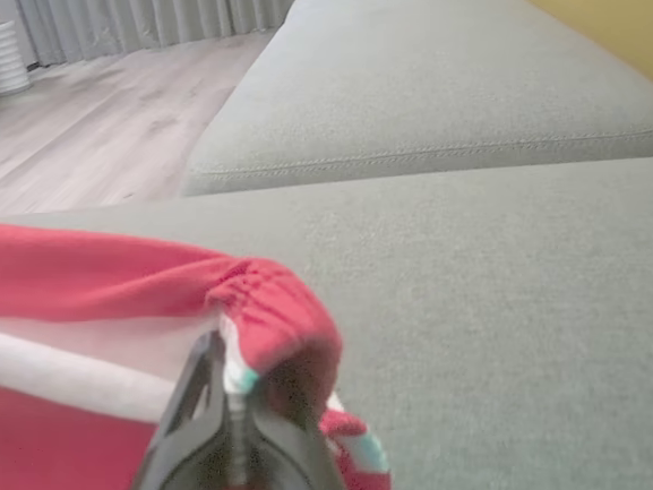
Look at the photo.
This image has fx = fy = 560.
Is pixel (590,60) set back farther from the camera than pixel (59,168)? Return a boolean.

False

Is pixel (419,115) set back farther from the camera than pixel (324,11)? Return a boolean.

False

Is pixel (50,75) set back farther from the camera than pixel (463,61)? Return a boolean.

True

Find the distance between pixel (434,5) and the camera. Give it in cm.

Around 116.2 centimeters.

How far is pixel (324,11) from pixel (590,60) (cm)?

Around 76.5 centimeters.

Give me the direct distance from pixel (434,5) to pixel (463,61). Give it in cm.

Around 46.1 centimeters.

